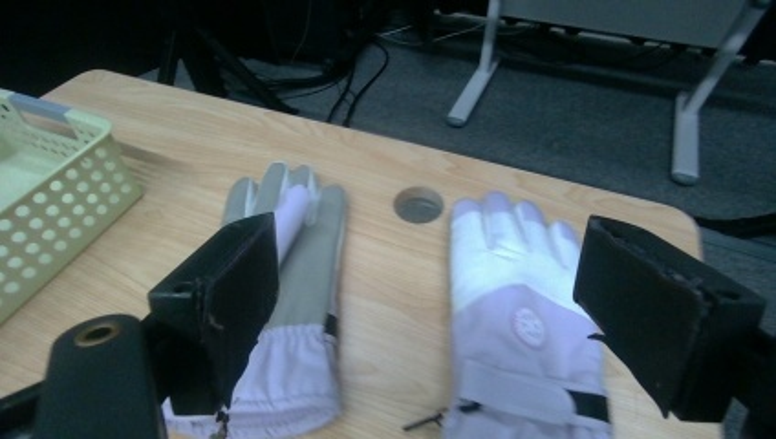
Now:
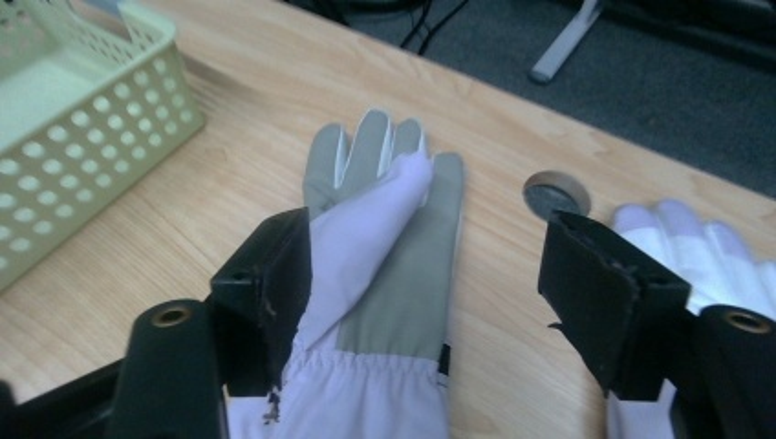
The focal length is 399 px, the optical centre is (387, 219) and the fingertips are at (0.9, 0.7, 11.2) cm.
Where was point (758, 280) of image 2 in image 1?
[545, 234]
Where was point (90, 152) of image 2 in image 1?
[48, 223]
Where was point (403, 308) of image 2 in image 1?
[296, 295]
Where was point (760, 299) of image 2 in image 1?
[543, 245]
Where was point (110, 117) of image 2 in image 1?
[64, 195]
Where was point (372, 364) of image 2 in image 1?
[274, 334]
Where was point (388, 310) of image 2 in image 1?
[286, 298]
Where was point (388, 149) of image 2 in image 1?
[286, 189]
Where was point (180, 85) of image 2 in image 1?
[118, 165]
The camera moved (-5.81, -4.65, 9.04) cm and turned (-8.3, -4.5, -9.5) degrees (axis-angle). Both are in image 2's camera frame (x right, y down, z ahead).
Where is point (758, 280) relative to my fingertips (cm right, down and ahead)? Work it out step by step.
Same point in image 1: (545, 234)
Lens distortion: small
Corrected for the turn = (545, 234) rotated by (8.3, 4.5, 9.5) degrees = (582, 205)
Disparity in x = 582 - 758 = -176 px
Pixels from centre = 582 - 387 = 195 px
Depth = (focal length * move right - pixels from centre * move ahead) / disparity = (399 * (-5.81) - 195 * 9.04) / (-176) = (-2318.19 - 1762.8) / (-176) = -4080.99 / (-176) = 23.2 cm
Right of the camera ≈ 21.8 cm
Down from the camera ≈ 3.6 cm
From the fingertips = (right, down, depth) - fingertips = (21.8, 3.6, 23.2) - (0.9, 0.7, 11.2) = (20.9, 2.9, 12.0) cm
Is that point where the fingertips would close? no
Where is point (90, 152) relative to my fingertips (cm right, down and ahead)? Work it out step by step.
Same point in image 1: (48, 223)
Lens distortion: small
Corrected for the turn = (48, 223) rotated by (8.3, 4.5, 9.5) degrees = (101, 115)
Disparity in y = 115 - 152 = -37 px
Pixels from centre = 115 - 219 = -104 px
Depth = (focal length * move down - pixels from centre * move ahead) / disparity = (399 * (-4.65) - (-104) * 9.04) / (-37) = (-1855.35 - (-940.16)) / (-37) = -915.19 / (-37) = 24.7 cm
Right of the camera ≈ -18.5 cm
Down from the camera ≈ -4.2 cm
From the fingertips = (right, down, depth) - fingertips = (-18.5, -4.2, 24.7) - (0.9, 0.7, 11.2) = (-19.4, -4.9, 13.5) cm
Is that point where the fingertips would close? no
